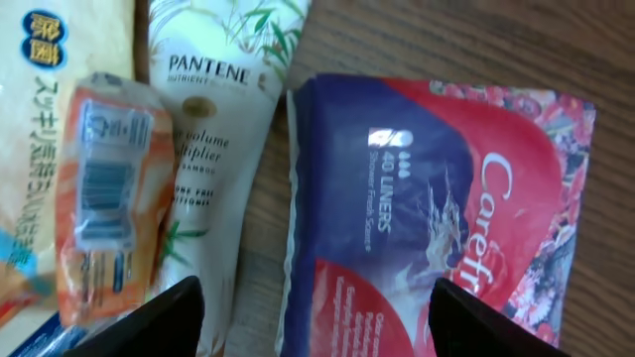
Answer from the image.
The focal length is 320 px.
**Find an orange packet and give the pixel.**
(104, 188)

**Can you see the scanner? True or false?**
false

